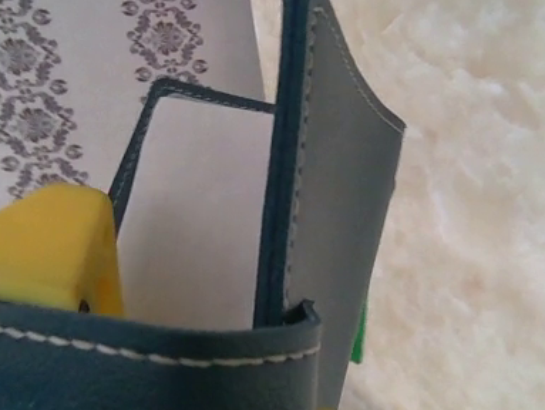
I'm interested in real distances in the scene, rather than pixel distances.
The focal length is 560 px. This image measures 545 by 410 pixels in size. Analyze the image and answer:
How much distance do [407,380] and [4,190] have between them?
1.251 feet

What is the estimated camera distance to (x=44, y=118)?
50.8 cm

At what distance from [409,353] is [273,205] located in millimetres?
335

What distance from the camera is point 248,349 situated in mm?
52

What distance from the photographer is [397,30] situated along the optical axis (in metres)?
0.313

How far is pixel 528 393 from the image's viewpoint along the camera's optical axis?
27.3 cm

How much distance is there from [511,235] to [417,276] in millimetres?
92

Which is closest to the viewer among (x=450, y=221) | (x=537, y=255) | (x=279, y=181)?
(x=279, y=181)

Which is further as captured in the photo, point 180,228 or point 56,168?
point 56,168

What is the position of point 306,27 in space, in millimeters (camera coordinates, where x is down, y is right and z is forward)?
(-23, 4, 73)

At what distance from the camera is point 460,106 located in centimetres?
27.8

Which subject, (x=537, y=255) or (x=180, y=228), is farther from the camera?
(x=537, y=255)

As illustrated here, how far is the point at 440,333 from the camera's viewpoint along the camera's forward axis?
1.104ft

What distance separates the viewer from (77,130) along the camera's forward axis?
52.0 cm

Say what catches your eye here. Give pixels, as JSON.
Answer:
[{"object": "card holder", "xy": [326, 208]}]

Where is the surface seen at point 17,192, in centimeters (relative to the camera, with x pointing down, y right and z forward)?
(-1.1, -23.1, 51.1)

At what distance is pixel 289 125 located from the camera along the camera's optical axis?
72mm

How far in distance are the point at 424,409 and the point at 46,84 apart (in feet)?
1.355
